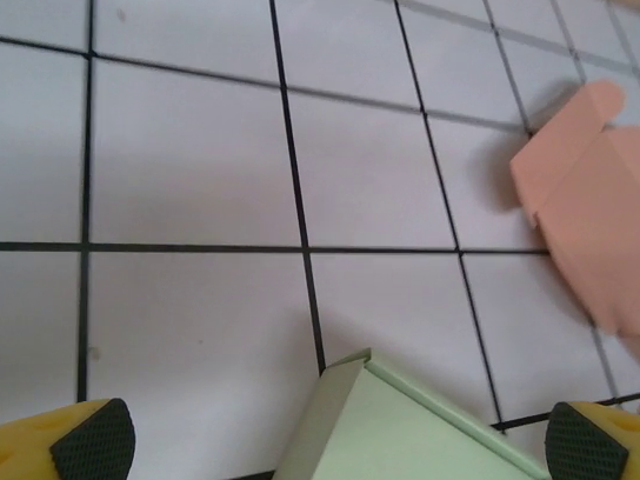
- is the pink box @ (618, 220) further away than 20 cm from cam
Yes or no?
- Yes
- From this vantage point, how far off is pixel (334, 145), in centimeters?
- Roughly 27.1 cm
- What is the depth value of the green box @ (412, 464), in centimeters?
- Roughly 17.4 cm
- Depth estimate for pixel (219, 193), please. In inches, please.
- Roughly 9.0 in
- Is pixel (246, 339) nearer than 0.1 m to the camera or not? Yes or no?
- No
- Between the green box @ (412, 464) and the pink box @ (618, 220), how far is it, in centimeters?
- Roughly 28.1 cm
